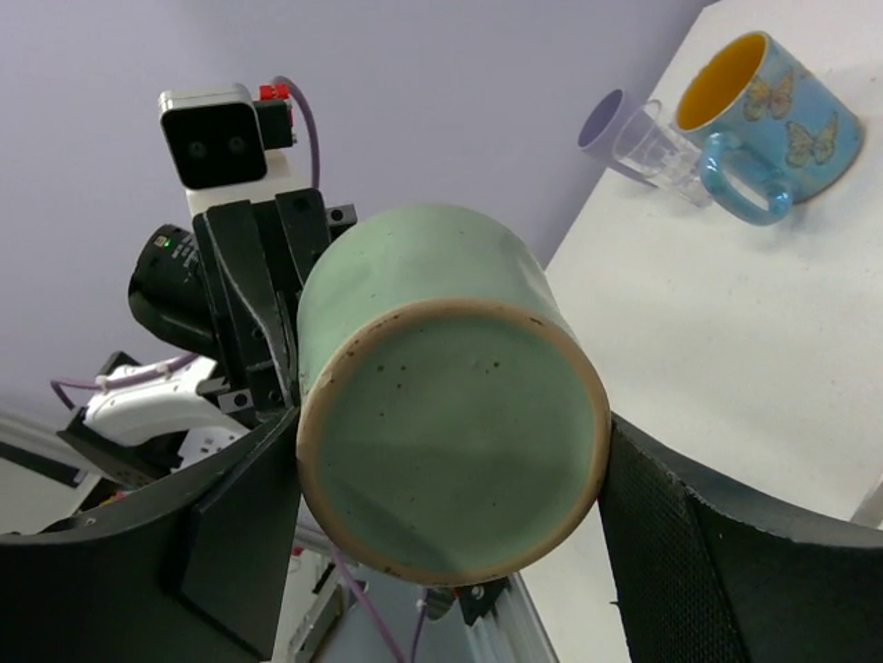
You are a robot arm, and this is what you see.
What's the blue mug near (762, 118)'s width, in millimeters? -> 133 mm
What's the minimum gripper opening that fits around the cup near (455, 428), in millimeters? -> 65 mm
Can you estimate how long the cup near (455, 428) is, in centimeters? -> 9.8 cm
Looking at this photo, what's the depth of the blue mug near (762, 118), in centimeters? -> 38.4 cm
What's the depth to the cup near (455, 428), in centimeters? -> 11.7 cm
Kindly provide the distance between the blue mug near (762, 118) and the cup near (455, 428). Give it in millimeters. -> 389 mm
